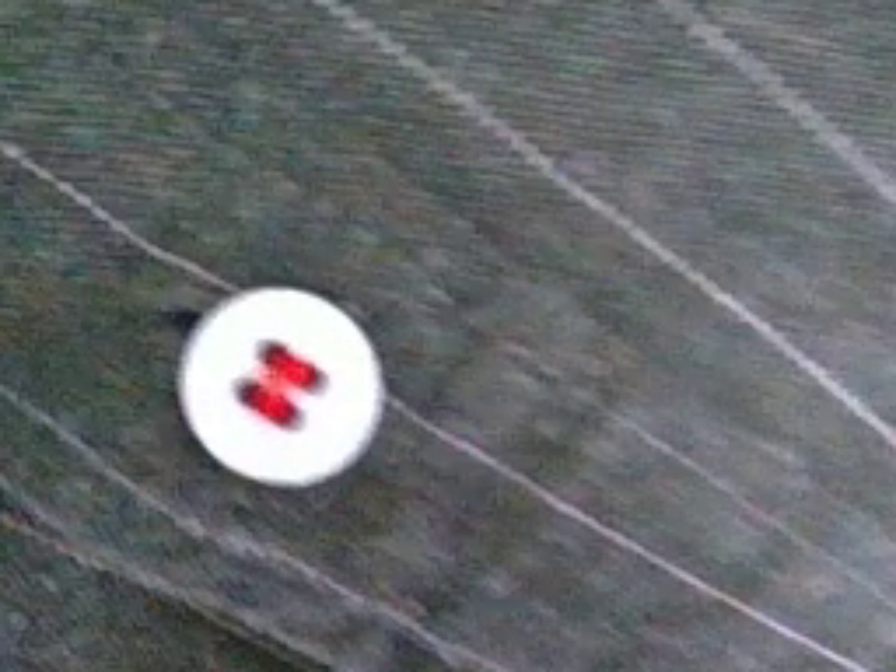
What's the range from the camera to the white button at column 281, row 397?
0.087 m.

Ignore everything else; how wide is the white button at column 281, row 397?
0.013 m.

